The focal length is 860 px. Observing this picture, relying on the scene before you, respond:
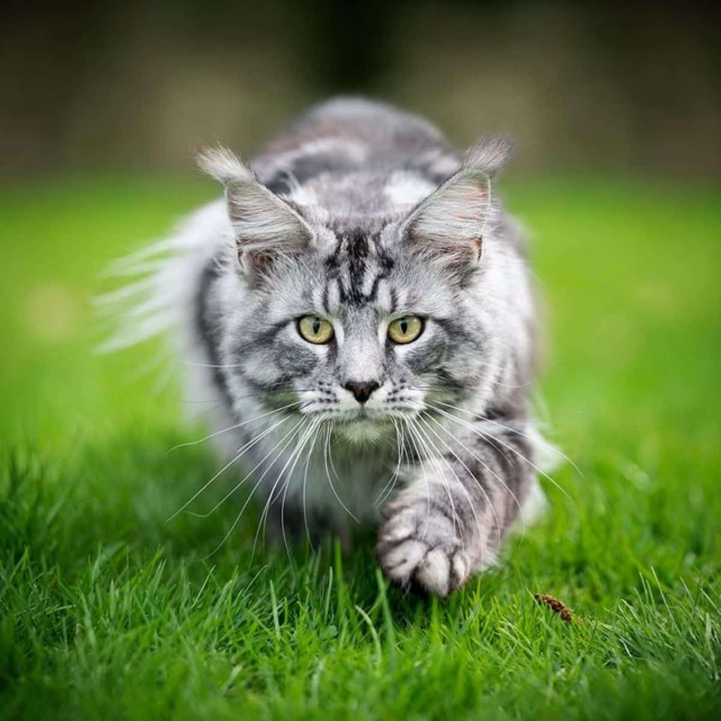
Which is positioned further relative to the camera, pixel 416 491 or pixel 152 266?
pixel 152 266

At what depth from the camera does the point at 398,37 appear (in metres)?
12.6

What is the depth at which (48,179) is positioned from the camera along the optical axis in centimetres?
1125

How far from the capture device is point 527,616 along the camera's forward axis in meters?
2.22

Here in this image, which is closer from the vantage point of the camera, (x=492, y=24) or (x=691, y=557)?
(x=691, y=557)

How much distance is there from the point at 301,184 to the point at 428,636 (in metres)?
1.50

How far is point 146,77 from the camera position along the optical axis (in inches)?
477

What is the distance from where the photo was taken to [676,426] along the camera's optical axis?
4.12 meters

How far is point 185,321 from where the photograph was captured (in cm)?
311

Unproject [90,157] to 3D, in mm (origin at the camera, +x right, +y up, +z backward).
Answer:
(-3780, 2846, -12055)

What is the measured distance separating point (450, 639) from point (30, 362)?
12.4 feet

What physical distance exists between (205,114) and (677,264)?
24.3 feet

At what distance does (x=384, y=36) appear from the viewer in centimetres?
1267

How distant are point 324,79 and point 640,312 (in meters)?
7.81

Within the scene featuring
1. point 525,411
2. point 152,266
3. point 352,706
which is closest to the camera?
point 352,706

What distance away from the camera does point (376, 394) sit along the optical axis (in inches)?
86.0

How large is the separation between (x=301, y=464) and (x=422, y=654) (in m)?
0.77

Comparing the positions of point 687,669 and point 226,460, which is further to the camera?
point 226,460

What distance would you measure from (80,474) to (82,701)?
4.78 feet

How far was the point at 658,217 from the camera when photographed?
9.34 metres

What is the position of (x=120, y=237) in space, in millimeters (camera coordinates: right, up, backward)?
(-2275, 1170, -8164)

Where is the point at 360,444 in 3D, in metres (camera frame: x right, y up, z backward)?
(0.00, -0.24, -2.45)

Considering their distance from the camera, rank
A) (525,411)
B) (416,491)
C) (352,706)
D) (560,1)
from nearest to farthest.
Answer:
(352,706)
(416,491)
(525,411)
(560,1)
